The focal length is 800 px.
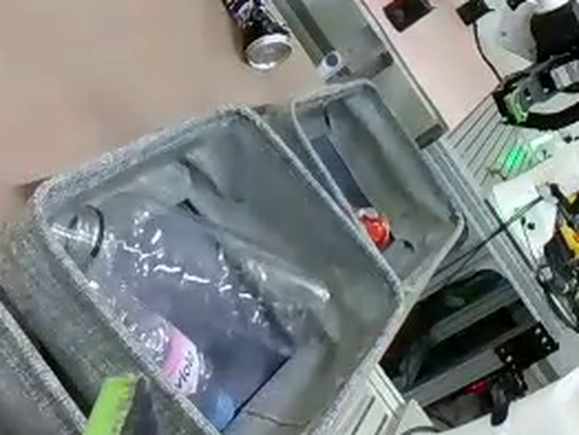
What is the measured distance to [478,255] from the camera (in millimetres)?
1987

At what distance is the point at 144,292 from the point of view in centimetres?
58.1

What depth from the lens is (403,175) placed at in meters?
0.994

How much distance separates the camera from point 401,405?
3.554ft

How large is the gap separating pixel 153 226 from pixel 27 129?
125 mm

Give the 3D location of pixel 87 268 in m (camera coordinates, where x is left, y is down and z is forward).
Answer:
(0.140, 0.036, 0.545)

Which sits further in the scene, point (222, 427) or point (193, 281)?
point (193, 281)

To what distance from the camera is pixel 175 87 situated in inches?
30.29

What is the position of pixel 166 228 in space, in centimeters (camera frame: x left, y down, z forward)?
(9.9, 0.9, 63.9)

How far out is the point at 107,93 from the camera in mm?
679

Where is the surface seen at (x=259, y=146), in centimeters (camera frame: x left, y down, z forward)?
(2.5, -5.9, 67.4)

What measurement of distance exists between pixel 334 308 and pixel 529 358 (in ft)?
5.512

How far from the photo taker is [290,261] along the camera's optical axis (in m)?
0.700

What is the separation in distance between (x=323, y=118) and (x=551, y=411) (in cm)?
44.7

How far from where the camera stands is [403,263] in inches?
37.46

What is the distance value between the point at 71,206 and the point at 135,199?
0.112 meters

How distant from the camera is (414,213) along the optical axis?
999 mm

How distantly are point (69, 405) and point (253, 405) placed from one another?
0.234 meters

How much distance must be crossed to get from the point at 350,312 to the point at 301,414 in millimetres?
130
